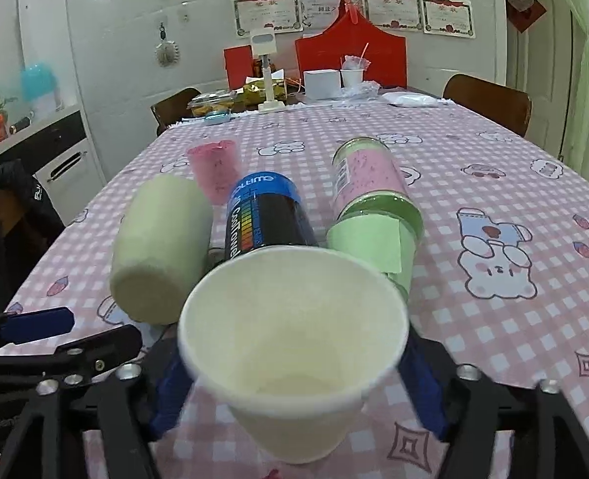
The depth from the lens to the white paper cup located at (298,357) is 12.6 centimetres.
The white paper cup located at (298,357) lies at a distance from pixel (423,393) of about 6.1 centimetres.
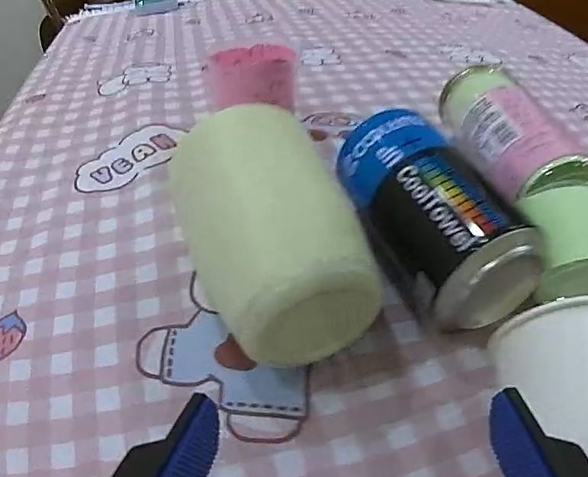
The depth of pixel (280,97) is 30.7 centimetres.
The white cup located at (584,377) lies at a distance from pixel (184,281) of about 19.1 centimetres.
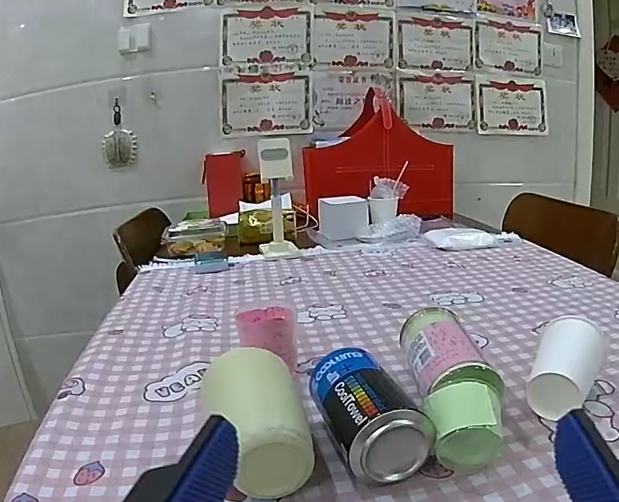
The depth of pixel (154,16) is 130.3 centimetres.
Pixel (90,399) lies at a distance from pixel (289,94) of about 115.8 centimetres.
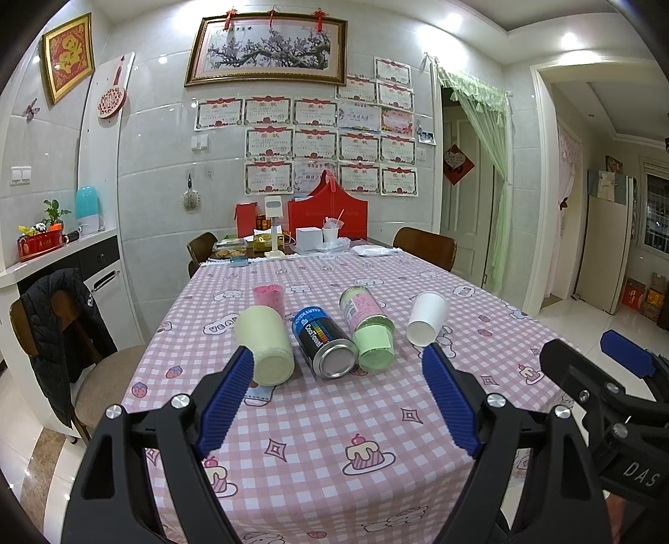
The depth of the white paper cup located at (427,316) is 40.0 centimetres.
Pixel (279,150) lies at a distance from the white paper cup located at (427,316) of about 127.8 centimetres.
